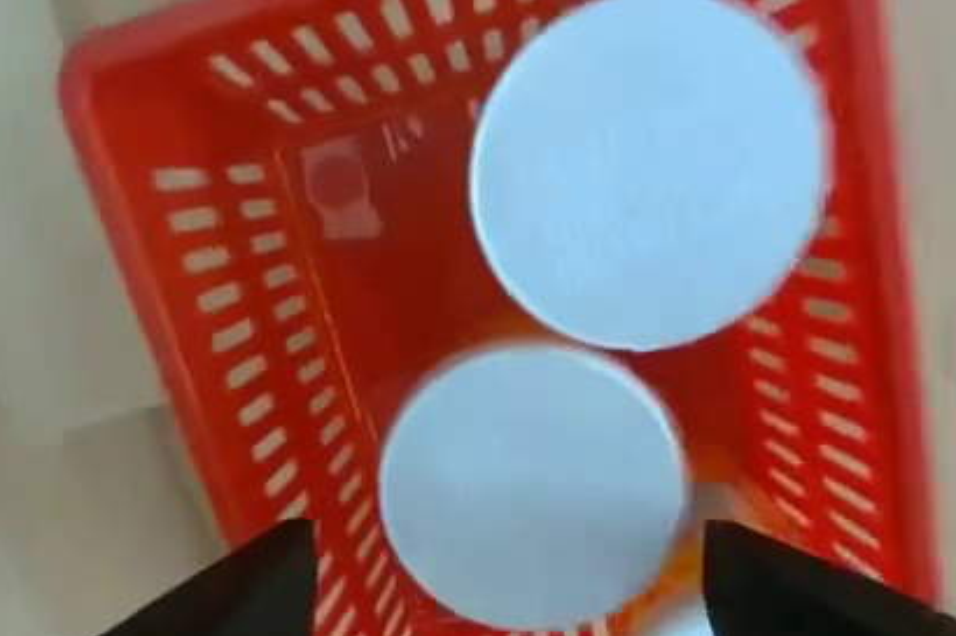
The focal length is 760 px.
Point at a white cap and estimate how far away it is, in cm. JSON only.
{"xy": [651, 157], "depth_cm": 9.6}
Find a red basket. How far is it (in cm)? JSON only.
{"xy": [273, 112], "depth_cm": 14.6}
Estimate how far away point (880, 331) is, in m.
0.109
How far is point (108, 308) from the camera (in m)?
0.176
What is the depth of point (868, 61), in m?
0.098
